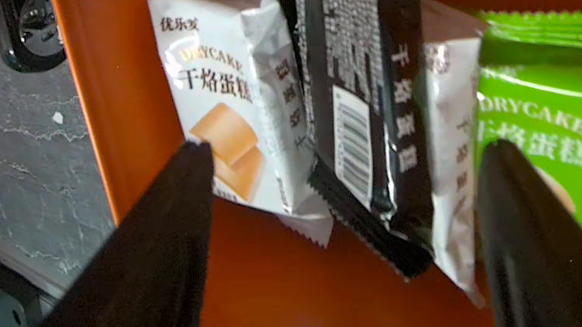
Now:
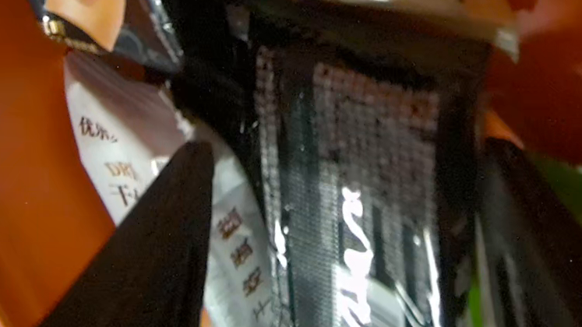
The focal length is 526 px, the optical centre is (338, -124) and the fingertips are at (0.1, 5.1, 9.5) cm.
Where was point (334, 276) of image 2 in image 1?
[333, 95]
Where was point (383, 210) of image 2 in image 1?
[356, 46]
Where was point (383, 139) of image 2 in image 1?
out of view
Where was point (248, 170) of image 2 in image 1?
[292, 31]
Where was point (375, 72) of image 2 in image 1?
out of view
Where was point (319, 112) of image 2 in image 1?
out of view
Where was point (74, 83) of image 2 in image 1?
out of view
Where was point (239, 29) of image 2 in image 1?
out of view
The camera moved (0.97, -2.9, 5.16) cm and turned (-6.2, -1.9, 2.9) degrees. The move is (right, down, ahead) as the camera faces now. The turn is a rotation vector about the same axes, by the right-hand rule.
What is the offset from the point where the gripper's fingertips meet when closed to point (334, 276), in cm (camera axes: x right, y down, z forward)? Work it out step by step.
Same point in image 1: (333, 95)
Lens distortion: small
Corrected for the turn = (333, 95) rotated by (6.2, 1.9, -2.9) degrees = (360, 31)
Shift in y = 31 - 276 = -245 px
Pixels from centre = 31 - (-124) = 155 px
Depth = (focal length * move down - pixels from centre * move ahead) / shift = (526 * (-2.9) - 155 * 5.16) / (-245) = (-1525.4 - 799.8) / (-245) = -2325.2 / (-245) = 9.5 cm
Right of the camera ≈ -0.1 cm
Down from the camera ≈ 6.8 cm
Offset = (right, down, depth) - fingertips = (-0.1, 6.8, 9.5) - (0.1, 5.1, 9.5) = (-0.2, 1.7, 0.0) cm
Between the fingers? maybe
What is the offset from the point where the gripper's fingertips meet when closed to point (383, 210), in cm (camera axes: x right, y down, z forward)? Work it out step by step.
Same point in image 1: (356, 46)
Lens distortion: small
Corrected for the turn = (356, 46) rotated by (6.2, 1.9, -2.9) degrees = (380, -16)
Shift in y = -16 - 210 = -226 px
Pixels from centre = -16 - (-124) = 108 px
Depth = (focal length * move down - pixels from centre * move ahead) / shift = (526 * (-2.9) - 108 * 5.16) / (-226) = (-1525.4 - 557.28) / (-226) = -2082.68 / (-226) = 9.2 cm
Right of the camera ≈ 0.8 cm
Down from the camera ≈ 5.5 cm
Offset = (right, down, depth) - fingertips = (0.8, 5.5, 9.2) - (0.1, 5.1, 9.5) = (0.7, 0.4, -0.3) cm
Between the fingers? yes
